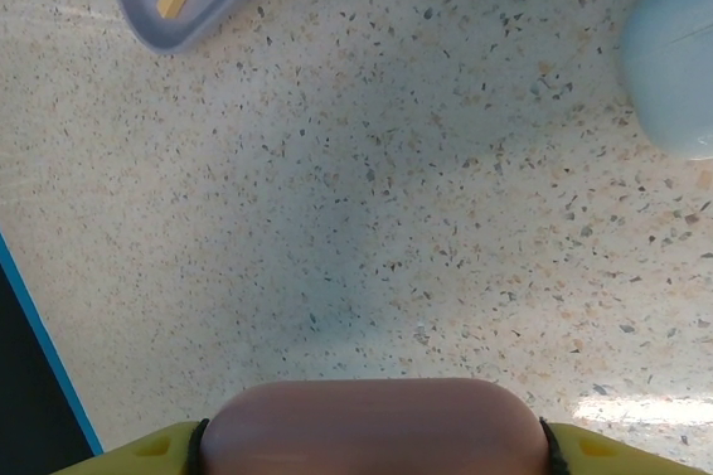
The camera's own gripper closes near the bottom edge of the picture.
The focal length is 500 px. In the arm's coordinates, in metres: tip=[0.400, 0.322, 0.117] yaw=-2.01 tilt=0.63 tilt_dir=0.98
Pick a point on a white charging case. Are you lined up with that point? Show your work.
White charging case: pixel (707, 71)
Where the gripper would land, going straight down: (551, 280)
Gap right in the image ≈ 0.035 m
Gap up in the image ≈ 0.067 m
Image right, in the arm's axes = (cos(yaw), sin(yaw)) = (cos(-2.01), sin(-2.01)) = (-0.425, -0.905)
Image up, in the arm's axes = (-sin(yaw), cos(yaw)) = (0.905, -0.425)
Move = gap right × image right + gap up × image up = 0.035 × (-0.425, -0.905) + 0.067 × (0.905, -0.425) = (0.046, -0.060) m
Target = tip + move = (0.400, 0.322) + (0.046, -0.060) = (0.446, 0.262) m
Length of the move = √(0.046² + (-0.060)²) = 0.076 m
Lined up (within 0.02 m)? 0.076 ≥ 0.02, so no
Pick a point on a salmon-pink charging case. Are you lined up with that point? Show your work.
Salmon-pink charging case: pixel (376, 468)
Where the gripper would land, going straight down: (551, 280)
Gap right in the image ≈ 0.012 m (measured in the arm's xy plane; from this camera angle, the point appears left of the landing spot)
Gap up in the image ≈ 0.015 m (measured in the arm's xy plane; from this camera angle, the point appears below the landing spot)
Image right, in the arm's axes = (cos(yaw), sin(yaw)) = (cos(-2.01), sin(-2.01)) = (-0.425, -0.905)
Image up, in the arm's axes = (-sin(yaw), cos(yaw)) = (0.905, -0.425)
Move = gap right × image right + gap up × image up = 0.012 × (-0.425, -0.905) + 0.015 × (0.905, -0.425) = (0.008, -0.017) m
Target = tip + move = (0.400, 0.322) + (0.008, -0.017) = (0.408, 0.305) m
Length of the move = √(0.008² + (-0.017)²) = 0.019 m
Lined up (within 0.02 m)? 0.019 < 0.02, so yes
